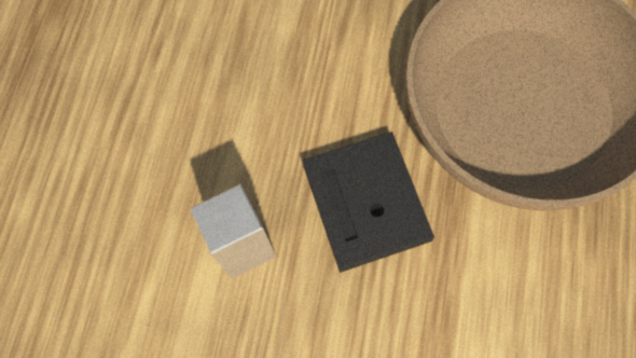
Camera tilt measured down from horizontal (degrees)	70 deg
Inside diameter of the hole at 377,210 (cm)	0.8 centimetres
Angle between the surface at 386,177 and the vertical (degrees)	90 deg
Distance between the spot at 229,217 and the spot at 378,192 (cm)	9.4 centimetres
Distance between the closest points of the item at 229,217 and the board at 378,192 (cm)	3.1 centimetres
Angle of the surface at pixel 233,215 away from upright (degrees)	90 deg
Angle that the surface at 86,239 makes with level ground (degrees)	0 deg
